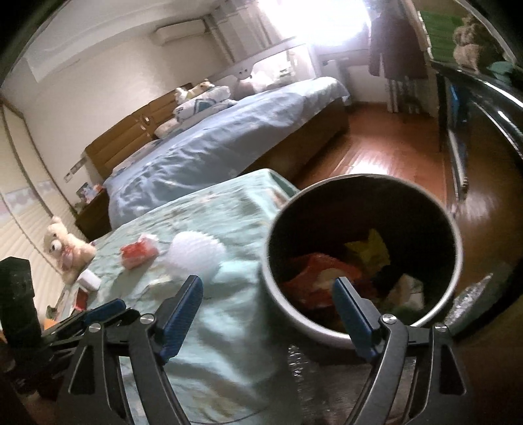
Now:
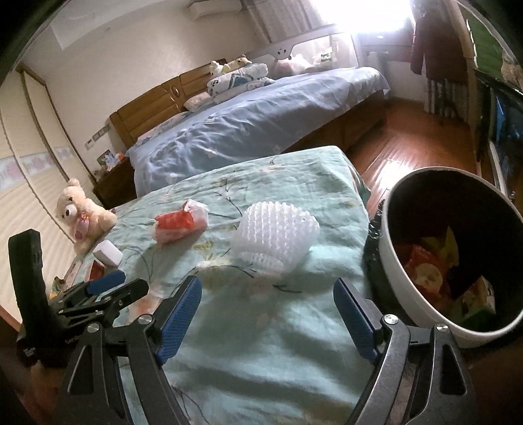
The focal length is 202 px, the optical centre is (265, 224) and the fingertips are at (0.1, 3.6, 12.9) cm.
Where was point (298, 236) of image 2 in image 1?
[202, 257]
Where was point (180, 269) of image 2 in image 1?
[139, 287]
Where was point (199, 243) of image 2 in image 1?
[153, 266]
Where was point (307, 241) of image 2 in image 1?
[210, 260]
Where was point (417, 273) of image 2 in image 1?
[322, 278]
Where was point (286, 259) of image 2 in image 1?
[198, 274]
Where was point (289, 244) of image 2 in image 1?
[197, 263]
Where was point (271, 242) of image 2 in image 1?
[184, 263]
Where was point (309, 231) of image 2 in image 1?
[210, 252]
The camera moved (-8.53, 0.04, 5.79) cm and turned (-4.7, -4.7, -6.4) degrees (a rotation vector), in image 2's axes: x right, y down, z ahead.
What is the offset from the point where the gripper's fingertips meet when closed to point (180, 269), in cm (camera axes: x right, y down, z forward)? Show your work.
In image 1: (139, 287)
Lens distortion: too large to triangulate
Depth ≈ 24.8 cm
Right of the camera ≈ -11.4 cm
Down from the camera ≈ 5.9 cm
Offset = (right, down, depth) - fingertips = (-11.4, 5.9, 24.8) - (0.1, 3.6, 12.9) = (-11.5, 2.3, 11.9) cm
Between the fingers? no
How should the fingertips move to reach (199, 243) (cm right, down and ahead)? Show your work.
In image 1: (153, 266)
Lens distortion: too large to triangulate
Depth ≈ 27.3 cm
Right of the camera ≈ -9.2 cm
Down from the camera ≈ 2.7 cm
Offset = (right, down, depth) - fingertips = (-9.2, 2.7, 27.3) - (0.1, 3.6, 12.9) = (-9.3, -0.9, 14.4) cm
Between the fingers? no
